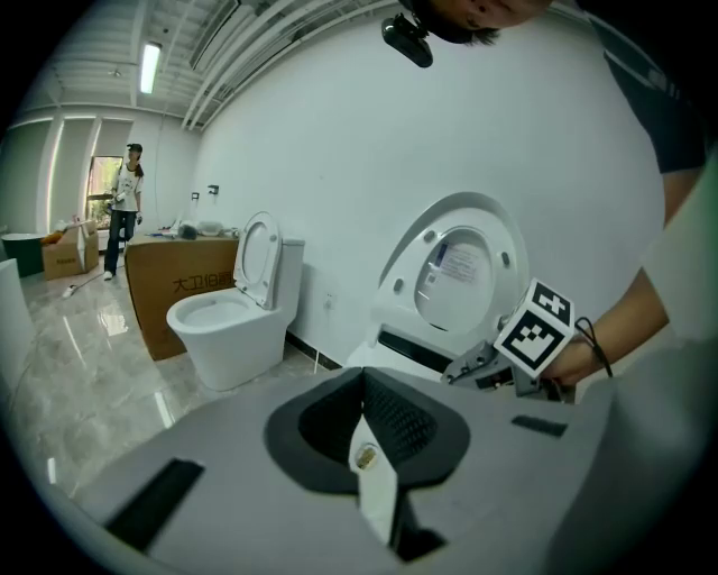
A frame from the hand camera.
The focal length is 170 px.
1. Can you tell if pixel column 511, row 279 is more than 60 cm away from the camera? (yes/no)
no
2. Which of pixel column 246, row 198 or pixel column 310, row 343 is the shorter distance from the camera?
pixel column 310, row 343
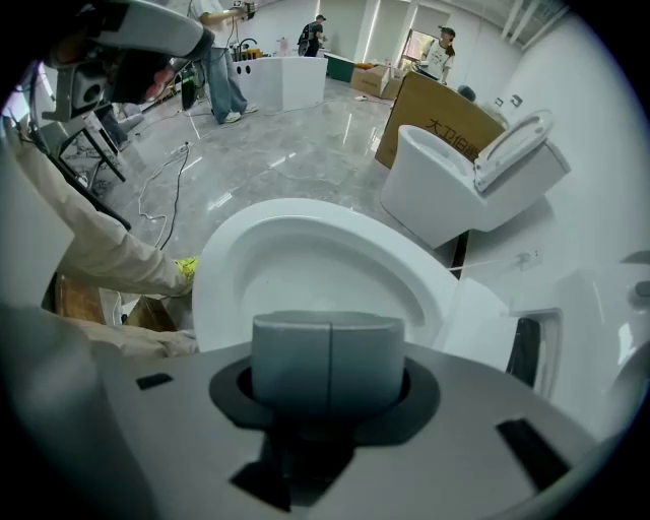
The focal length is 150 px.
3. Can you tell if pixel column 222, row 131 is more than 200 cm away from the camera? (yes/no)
no
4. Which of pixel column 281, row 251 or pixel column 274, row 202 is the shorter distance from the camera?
pixel column 274, row 202
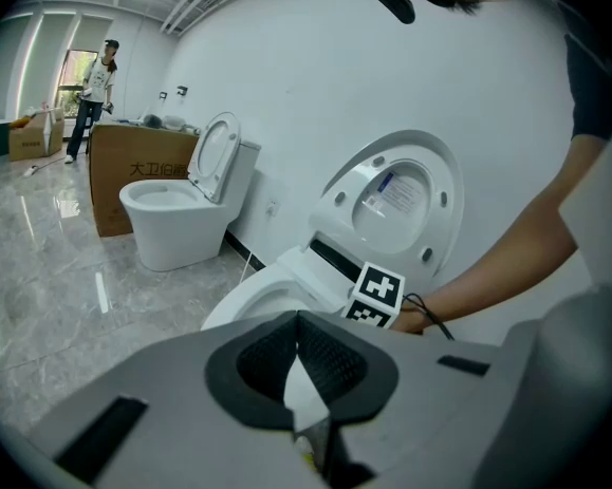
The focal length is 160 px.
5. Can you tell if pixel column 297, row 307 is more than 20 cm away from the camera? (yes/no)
yes
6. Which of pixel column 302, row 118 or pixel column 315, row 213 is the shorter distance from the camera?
pixel column 315, row 213
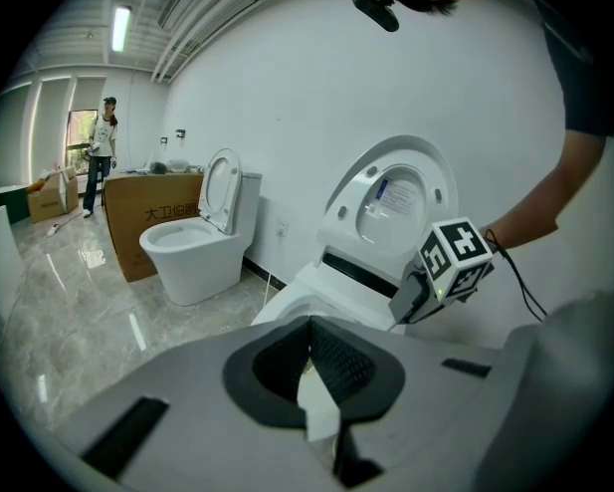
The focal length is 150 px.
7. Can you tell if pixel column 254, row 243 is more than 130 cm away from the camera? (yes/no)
no
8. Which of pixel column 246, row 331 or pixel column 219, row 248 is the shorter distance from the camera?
pixel column 246, row 331
